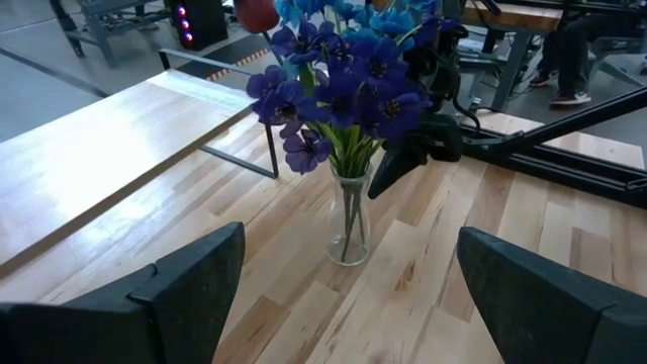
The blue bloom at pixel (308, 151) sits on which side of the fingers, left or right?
Left.

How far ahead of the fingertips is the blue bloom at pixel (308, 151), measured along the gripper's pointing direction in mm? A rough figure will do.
183 mm.

